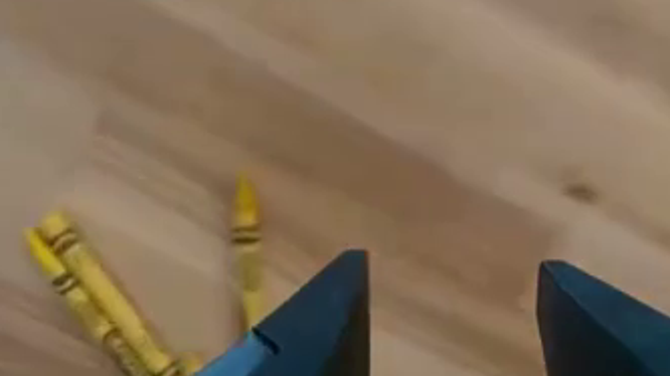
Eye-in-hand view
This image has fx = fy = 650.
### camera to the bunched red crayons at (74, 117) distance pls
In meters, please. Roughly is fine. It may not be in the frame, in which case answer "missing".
missing

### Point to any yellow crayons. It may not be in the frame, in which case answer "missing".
(105, 302)

